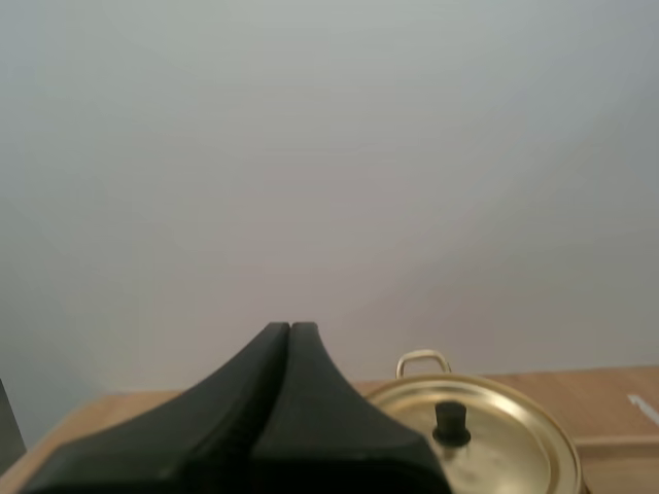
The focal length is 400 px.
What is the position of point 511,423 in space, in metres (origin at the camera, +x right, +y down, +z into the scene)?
(0.142, 0.145, 0.324)

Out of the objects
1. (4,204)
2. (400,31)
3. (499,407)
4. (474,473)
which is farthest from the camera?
(4,204)

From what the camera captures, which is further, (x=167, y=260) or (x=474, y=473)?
(x=167, y=260)

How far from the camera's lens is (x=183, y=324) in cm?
51.5

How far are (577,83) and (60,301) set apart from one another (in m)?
0.664

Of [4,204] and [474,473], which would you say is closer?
[474,473]

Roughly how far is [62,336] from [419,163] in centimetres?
50.9

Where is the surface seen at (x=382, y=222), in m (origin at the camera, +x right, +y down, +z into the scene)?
(0.053, -0.027, 0.470)

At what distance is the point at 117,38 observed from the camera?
1.387 ft

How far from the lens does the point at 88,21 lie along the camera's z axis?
419 millimetres

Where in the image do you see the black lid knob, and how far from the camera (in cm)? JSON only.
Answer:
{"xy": [450, 420], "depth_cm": 29.3}

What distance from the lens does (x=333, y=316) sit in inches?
19.86

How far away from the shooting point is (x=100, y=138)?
453 mm

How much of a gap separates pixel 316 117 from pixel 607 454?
1.405 ft

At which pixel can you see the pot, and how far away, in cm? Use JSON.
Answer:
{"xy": [515, 453], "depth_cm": 28.8}

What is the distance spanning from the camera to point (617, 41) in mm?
408

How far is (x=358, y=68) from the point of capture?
0.423 meters

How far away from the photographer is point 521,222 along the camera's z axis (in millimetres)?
464

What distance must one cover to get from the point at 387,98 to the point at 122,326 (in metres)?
0.436
